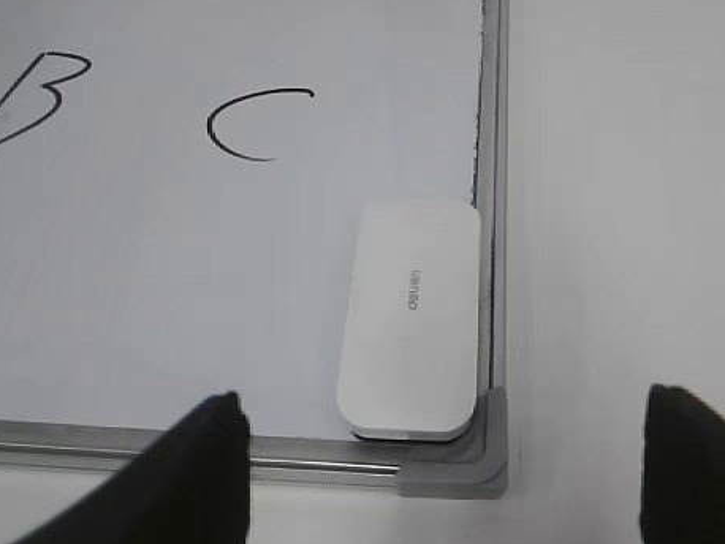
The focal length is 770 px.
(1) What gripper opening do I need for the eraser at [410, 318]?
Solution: 2.4 inches.
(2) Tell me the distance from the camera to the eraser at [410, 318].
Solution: 13.9 inches.
